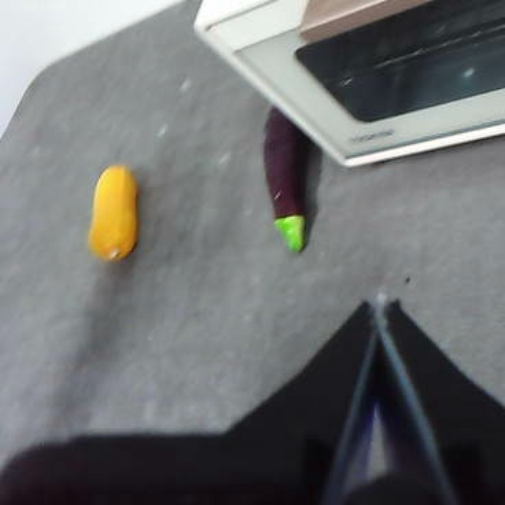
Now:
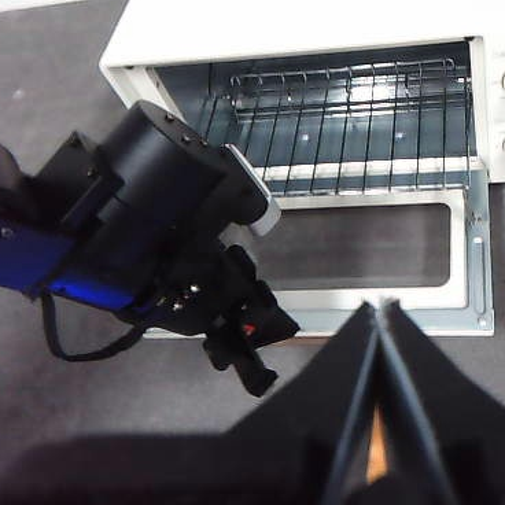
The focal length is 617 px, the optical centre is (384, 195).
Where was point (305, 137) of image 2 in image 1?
[470, 72]
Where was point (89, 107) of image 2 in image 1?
[246, 86]
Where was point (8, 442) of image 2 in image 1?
hidden
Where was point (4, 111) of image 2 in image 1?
[175, 106]
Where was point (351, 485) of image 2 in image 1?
on the gripper
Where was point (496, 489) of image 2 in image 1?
on the gripper
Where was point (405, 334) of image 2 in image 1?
on the gripper
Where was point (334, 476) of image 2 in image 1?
on the gripper
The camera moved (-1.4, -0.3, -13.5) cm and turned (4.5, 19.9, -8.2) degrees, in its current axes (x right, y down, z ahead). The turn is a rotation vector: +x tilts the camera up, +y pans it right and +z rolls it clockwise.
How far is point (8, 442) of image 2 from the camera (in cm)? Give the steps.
Match in image 1: hidden, so can't triangulate
Depth by eye ≈ 51.3 cm
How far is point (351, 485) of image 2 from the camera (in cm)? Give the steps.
Match in image 1: it moves with the camera, so can't triangulate
Depth by eye ≈ 9.2 cm
